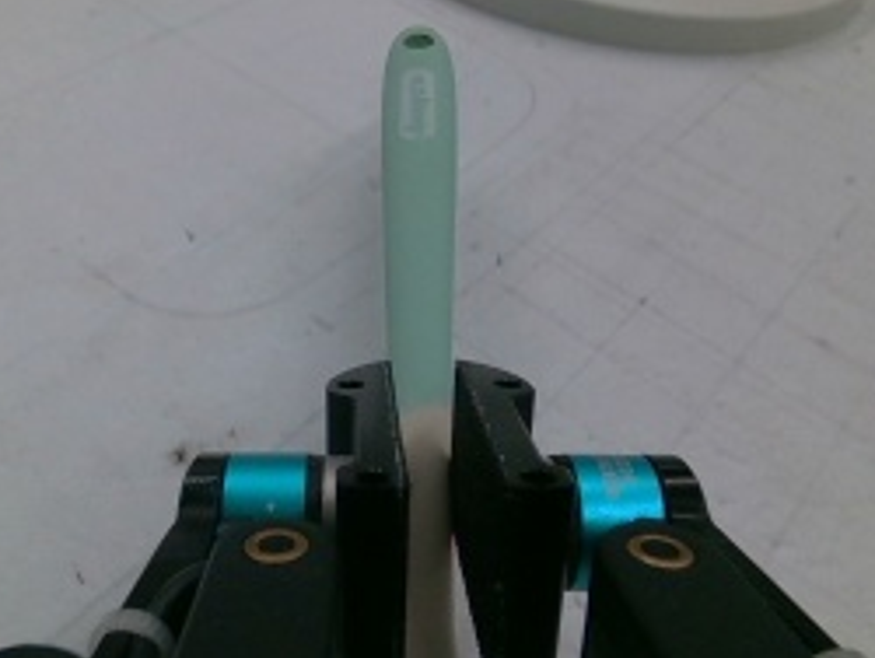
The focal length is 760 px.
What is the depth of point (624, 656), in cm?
6.5
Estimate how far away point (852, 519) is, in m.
0.14
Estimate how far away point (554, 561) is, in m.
0.08
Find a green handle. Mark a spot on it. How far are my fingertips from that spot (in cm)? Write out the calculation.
Where the fingertips would meet: pixel (415, 442), depth ≈ 11.4 cm
Green handle: pixel (418, 103), depth ≈ 13.3 cm
Forward = object depth - fingertip depth = 13.3 - 11.4 = 1.9 cm
Right of the fingertips ≈ 0.2 cm
Down from the fingertips ≈ -5.8 cm
Straight-line distance = √(forward² + right² + down²) = √(1.9² + 0.2² + (-5.8)²) = 6.1 cm
